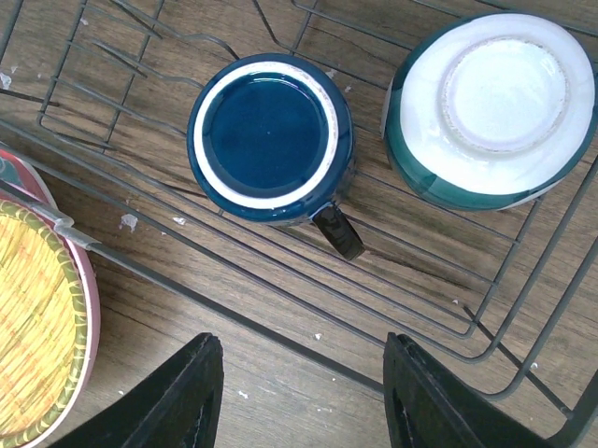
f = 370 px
How far must the fingertips go to be at the woven plate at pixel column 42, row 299 in cm? No need to be exact. Leave out the unit. 25
The blue mug at pixel column 271, row 145: does the gripper go up or down in its camera picture to point straight at it? up
Which way must you shift to be aligned with the blue mug at pixel column 271, row 145: left or right? left
How far past the fingertips, in the pointing direction, is the blue mug at pixel column 271, row 145 in cm? No need to be exact. Leave out the unit. 10
